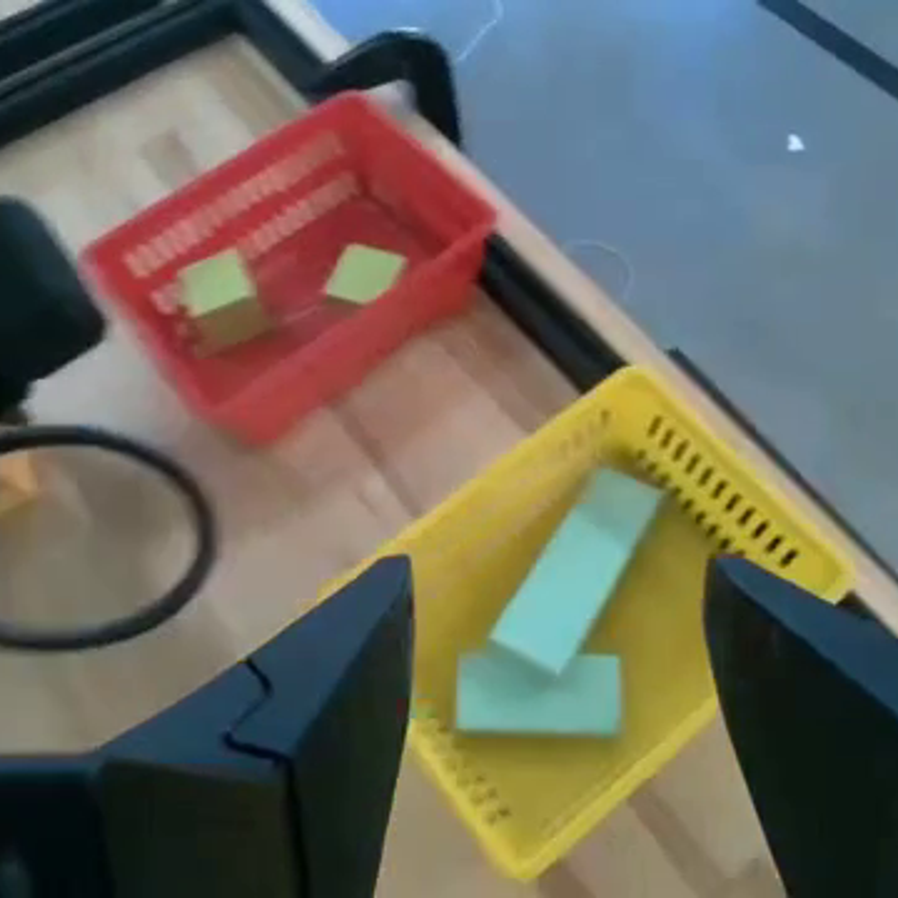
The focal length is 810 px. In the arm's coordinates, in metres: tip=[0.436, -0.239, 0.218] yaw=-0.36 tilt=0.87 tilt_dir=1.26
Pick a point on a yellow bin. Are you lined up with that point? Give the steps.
Yellow bin: pixel (614, 612)
Going straight down, the gripper lands at: (555, 787)
Error right in the picture ≈ 0.026 m
Error up in the picture ≈ 0.065 m
Picture right, in the arm's axes = (cos(yaw), sin(yaw)) = (cos(-0.36), sin(-0.36)) = (0.936, -0.352)
Picture up, in the arm's axes = (-sin(yaw), cos(yaw)) = (0.352, 0.936)
Move = error right × picture right + error up × picture up = 0.026 × (0.936, -0.352) + 0.065 × (0.352, 0.936) = (0.047, 0.052) m
New position = tip + move = (0.436, -0.239) + (0.047, 0.052) = (0.483, -0.187) m
Length of the move = √(0.047² + 0.052²) = 0.070 m
Lined up (within 0.02 m)? 0.070 ≥ 0.02, so no
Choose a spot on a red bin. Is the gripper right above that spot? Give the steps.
Red bin: pixel (290, 263)
Going straight down, the gripper lands at: (555, 787)
Error right in the picture ≈ -0.124 m
Error up in the picture ≈ 0.242 m
Picture right, in the arm's axes = (cos(yaw), sin(yaw)) = (cos(-0.36), sin(-0.36)) = (0.936, -0.352)
Picture up, in the arm's axes = (-sin(yaw), cos(yaw)) = (0.352, 0.936)
Move = error right × picture right + error up × picture up = -0.124 × (0.936, -0.352) + 0.242 × (0.352, 0.936) = (-0.031, 0.270) m
New position = tip + move = (0.436, -0.239) + (-0.031, 0.270) = (0.405, 0.031) m
Length of the move = √((-0.031)² + 0.270²) = 0.272 m
Lined up (within 0.02 m)? 0.272 ≥ 0.02, so no
